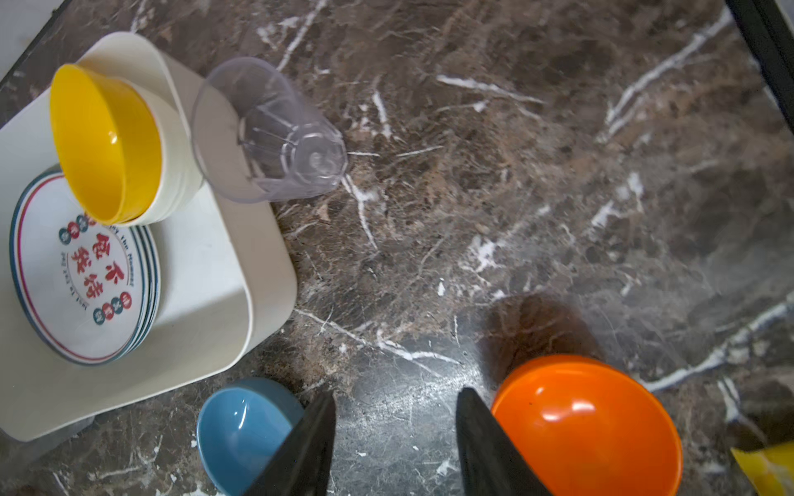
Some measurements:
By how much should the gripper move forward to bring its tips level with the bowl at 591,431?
approximately 6.1 cm

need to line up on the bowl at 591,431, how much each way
14.4 cm right; 11.8 cm down

